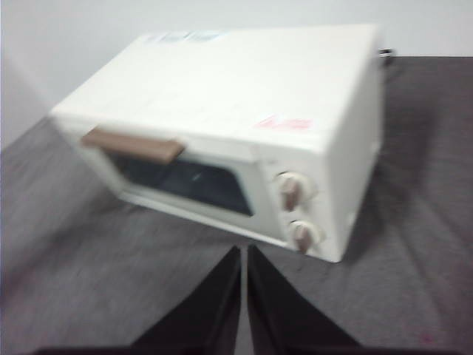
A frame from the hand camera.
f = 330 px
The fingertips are 27.3 cm off the table.
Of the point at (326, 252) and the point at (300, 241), the point at (326, 252) is lower.
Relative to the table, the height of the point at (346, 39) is 20.6 cm.
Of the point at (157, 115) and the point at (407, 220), the point at (157, 115) is higher.
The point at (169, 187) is 5.0 cm above the table.
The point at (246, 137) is 20.2 cm above the table.
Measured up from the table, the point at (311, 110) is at 20.4 cm.
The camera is 37.9 cm above the table.
